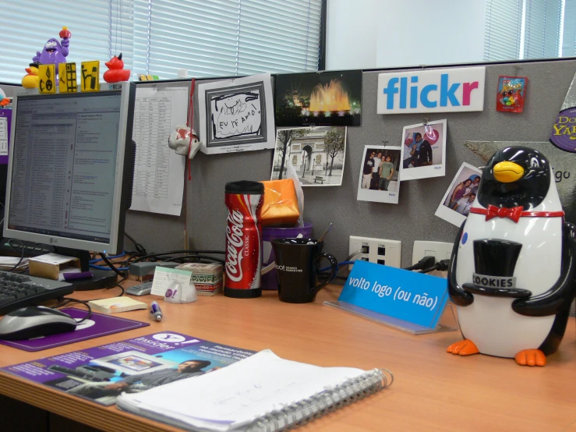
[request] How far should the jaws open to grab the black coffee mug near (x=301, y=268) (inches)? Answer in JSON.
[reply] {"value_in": 3.9}
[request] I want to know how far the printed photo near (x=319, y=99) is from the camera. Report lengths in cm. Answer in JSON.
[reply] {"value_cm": 155.6}
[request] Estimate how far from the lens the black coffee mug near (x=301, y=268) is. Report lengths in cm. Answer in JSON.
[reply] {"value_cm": 140.1}
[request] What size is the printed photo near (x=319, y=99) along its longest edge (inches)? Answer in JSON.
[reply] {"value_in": 5.7}
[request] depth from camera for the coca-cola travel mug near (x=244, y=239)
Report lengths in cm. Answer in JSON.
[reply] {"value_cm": 143.9}
